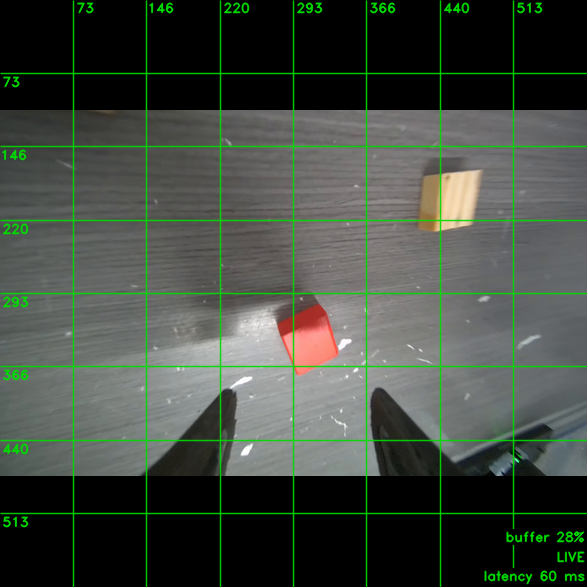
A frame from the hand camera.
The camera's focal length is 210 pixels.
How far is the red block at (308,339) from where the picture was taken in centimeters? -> 11.9
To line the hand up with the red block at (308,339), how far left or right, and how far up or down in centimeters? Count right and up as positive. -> (0.6, 0.8)
